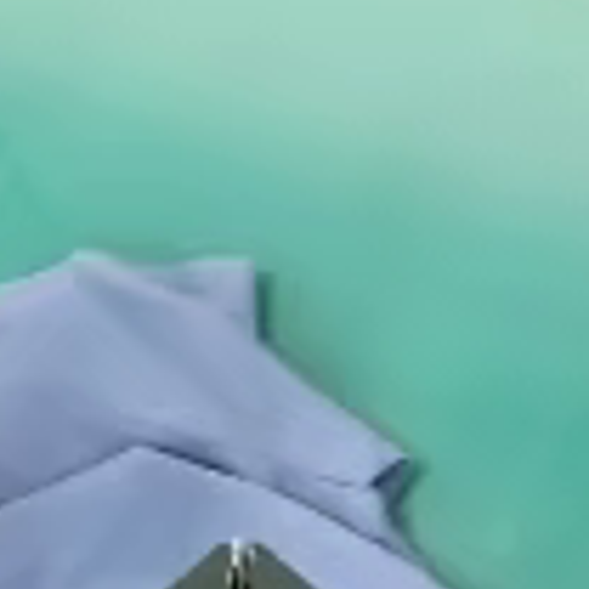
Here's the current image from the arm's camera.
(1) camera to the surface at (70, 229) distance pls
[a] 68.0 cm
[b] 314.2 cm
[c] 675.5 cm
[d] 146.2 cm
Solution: [a]
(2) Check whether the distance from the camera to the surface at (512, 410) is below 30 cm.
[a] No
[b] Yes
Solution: [a]
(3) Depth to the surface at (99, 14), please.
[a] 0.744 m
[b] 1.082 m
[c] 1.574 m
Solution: [a]
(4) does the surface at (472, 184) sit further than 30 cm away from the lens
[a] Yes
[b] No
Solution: [a]
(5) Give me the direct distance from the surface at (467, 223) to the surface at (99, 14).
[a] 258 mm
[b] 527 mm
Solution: [a]
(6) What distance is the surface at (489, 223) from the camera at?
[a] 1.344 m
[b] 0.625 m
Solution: [b]
